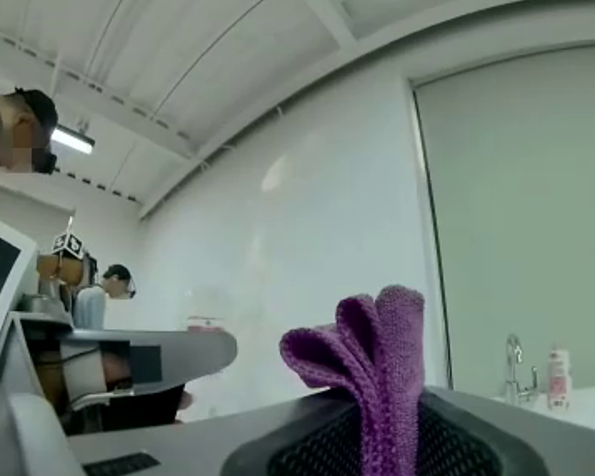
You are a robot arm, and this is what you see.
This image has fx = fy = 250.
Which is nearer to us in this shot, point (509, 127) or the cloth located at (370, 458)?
the cloth located at (370, 458)
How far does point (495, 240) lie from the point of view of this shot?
~0.808 metres
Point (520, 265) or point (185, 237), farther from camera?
point (185, 237)
